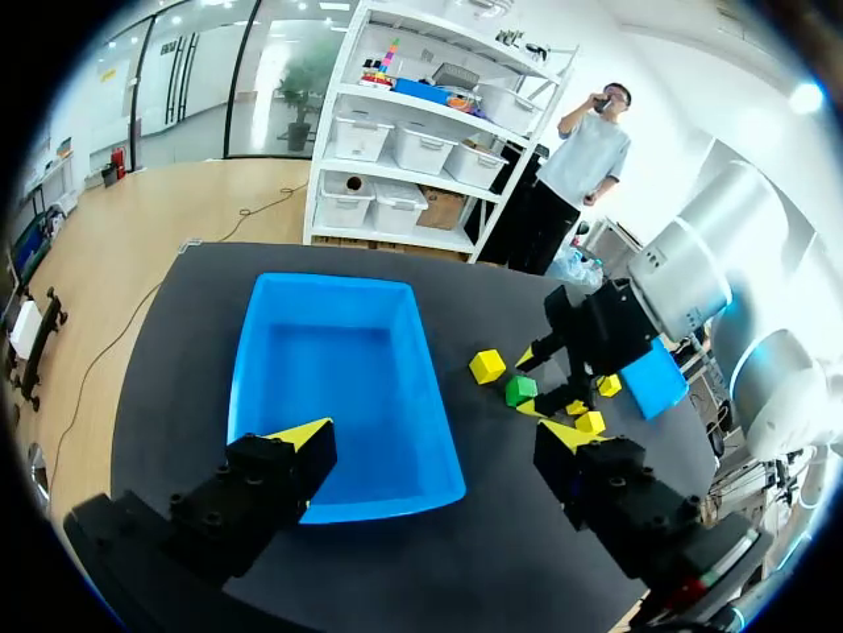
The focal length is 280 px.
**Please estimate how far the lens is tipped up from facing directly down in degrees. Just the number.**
47

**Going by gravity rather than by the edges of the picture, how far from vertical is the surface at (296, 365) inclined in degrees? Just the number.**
90

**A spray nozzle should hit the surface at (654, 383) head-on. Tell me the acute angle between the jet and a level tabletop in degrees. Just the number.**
5

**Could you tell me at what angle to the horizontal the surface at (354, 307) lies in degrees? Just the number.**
86

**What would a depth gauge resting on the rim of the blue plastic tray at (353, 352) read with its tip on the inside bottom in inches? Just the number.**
3

